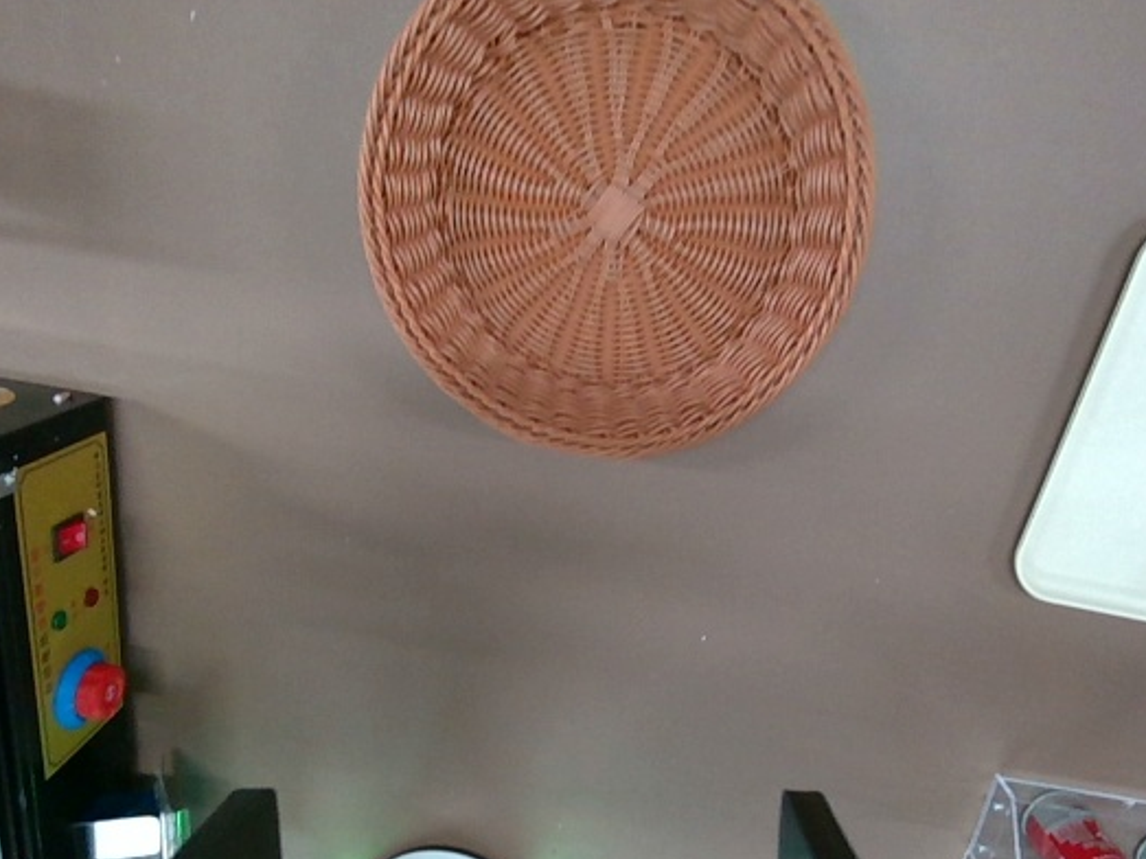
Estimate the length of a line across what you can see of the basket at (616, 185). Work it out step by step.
Actual size ≈ 28.9 cm
Opposite edges: (362, 224), (868, 224)
Size in the image = 868 − 362 = 506 px
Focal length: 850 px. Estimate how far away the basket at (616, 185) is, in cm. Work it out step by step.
Depth = focal length × actual size ÷ size in the image = 850 × 28.9 ÷ 506 = 48.5 cm
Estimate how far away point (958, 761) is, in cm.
66.6
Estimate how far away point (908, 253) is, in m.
0.530
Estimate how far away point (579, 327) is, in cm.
54.5
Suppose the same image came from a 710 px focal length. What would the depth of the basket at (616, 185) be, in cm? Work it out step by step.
Depth = focal length × actual size ÷ size in the image = 710 × 28.9 ÷ 506 = 40.6 cm
